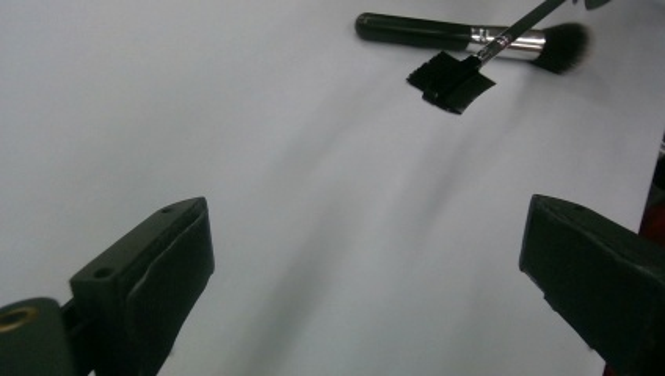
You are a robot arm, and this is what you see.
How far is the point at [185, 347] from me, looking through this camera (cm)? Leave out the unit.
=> 15
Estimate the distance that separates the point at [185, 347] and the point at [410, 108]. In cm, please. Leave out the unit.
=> 18
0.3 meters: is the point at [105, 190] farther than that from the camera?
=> no
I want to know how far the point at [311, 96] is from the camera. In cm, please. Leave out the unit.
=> 21
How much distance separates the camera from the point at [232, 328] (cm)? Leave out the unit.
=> 15
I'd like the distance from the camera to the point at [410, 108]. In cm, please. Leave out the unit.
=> 21
